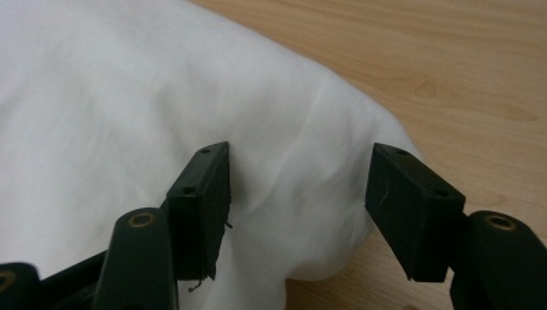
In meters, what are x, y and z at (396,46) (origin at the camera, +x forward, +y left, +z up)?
(0.203, -0.083, 0.073)

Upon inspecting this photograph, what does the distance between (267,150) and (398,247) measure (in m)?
0.07

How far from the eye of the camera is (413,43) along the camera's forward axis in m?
0.20

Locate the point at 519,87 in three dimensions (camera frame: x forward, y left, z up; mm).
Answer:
(178, -146, 40)

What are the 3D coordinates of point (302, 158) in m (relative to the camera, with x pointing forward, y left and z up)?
(0.125, -0.012, -0.001)

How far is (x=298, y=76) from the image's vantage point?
14.2 cm

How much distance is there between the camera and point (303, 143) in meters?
0.13

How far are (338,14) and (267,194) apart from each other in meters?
0.17

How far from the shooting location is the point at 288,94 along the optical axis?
5.44 inches

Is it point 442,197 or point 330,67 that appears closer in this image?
point 442,197

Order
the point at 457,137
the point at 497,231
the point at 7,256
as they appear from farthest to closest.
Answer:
the point at 457,137 → the point at 7,256 → the point at 497,231

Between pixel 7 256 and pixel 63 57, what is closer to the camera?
pixel 7 256

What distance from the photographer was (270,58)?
0.491 ft

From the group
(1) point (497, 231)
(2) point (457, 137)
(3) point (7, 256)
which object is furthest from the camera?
(2) point (457, 137)

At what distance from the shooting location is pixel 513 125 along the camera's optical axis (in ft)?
0.54

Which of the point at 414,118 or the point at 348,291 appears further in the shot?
the point at 414,118

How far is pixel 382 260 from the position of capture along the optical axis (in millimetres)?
134

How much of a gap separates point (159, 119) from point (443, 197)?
0.417 ft

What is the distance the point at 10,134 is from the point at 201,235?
15.9cm

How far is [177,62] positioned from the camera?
0.16 meters

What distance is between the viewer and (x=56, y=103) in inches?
6.57

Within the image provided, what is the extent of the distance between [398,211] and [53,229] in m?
0.14

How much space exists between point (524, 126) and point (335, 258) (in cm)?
13.5
